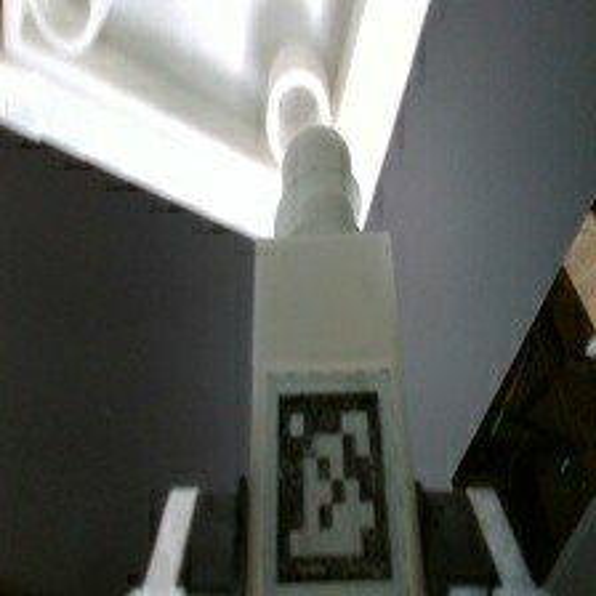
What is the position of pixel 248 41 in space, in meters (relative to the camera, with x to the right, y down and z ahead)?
(-0.029, -0.076, 0.226)

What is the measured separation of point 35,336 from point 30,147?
0.088m

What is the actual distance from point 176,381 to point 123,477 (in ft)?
0.277

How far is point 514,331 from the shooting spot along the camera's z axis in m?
0.310

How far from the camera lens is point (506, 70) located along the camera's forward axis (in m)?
0.239

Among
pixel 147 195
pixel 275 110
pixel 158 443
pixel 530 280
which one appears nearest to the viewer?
pixel 275 110

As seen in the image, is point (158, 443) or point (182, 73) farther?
point (158, 443)

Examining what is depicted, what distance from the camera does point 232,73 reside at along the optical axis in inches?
9.11

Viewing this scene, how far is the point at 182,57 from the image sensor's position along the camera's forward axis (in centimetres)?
22.7

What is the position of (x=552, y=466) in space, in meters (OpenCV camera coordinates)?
(0.665, 0.260, 1.123)

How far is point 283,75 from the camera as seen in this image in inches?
8.17

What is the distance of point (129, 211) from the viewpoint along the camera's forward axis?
0.265 metres

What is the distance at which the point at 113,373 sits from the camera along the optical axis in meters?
0.314

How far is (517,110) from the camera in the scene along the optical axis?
248mm

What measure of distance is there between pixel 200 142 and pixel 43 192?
113mm

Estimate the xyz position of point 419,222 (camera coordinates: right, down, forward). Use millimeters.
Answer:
(76, -26, 273)

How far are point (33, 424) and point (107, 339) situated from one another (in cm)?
8.7

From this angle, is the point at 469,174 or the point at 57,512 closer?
the point at 469,174

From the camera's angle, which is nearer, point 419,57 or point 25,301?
point 419,57

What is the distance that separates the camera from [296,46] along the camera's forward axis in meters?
0.220

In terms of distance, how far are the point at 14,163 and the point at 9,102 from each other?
5.0 cm

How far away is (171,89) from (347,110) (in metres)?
0.091

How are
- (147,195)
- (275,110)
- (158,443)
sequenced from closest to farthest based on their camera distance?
(275,110) → (147,195) → (158,443)
